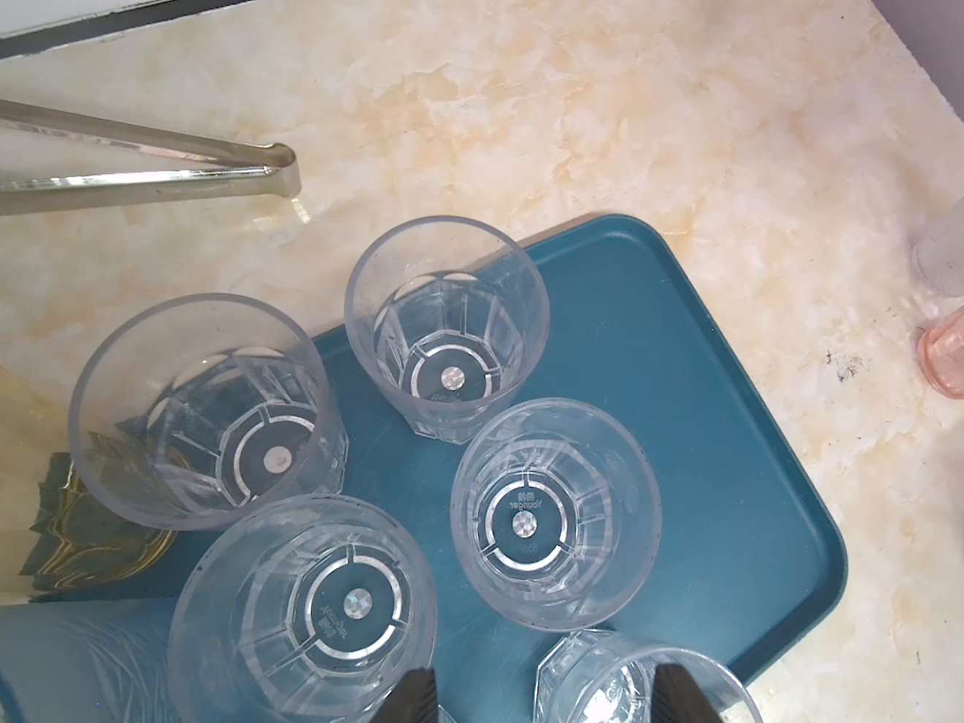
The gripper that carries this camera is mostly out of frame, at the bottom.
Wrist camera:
What is the Euclidean distance from the gripper fingertips to the dark teal tray @ 704,427?
Answer:
9.6 inches in a straight line.
